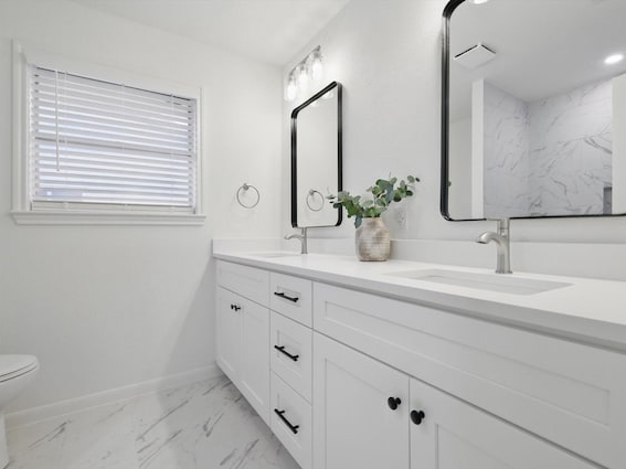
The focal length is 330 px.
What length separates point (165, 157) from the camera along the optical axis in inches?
87.9

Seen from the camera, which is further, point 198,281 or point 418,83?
point 198,281

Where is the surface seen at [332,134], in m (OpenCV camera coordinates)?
(0.13, -0.64, 2.09)

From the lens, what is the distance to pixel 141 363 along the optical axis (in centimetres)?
211

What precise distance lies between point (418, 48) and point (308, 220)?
1229 millimetres

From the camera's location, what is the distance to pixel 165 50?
221 centimetres

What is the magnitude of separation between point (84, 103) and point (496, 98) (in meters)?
2.23

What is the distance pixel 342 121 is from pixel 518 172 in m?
1.14

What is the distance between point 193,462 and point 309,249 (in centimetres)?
131

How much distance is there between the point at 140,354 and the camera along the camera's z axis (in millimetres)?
2112

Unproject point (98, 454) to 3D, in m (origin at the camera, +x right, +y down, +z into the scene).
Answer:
(-1.00, 1.03, 1.55)

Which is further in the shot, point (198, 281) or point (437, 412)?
point (198, 281)

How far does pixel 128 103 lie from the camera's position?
2121mm

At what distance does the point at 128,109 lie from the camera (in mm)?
2121

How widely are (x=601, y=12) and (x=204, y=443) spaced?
2.28 metres

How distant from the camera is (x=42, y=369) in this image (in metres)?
1.86

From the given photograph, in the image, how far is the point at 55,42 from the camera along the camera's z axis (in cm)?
190

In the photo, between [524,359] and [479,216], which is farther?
[479,216]

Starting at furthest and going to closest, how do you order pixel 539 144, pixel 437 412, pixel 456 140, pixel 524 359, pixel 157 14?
pixel 157 14 → pixel 456 140 → pixel 539 144 → pixel 437 412 → pixel 524 359

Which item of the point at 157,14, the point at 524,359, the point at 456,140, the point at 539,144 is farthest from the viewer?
the point at 157,14

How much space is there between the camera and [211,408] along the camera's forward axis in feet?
6.30

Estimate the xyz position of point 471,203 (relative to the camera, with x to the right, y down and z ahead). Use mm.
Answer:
(641, -124, 1301)

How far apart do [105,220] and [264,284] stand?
116cm
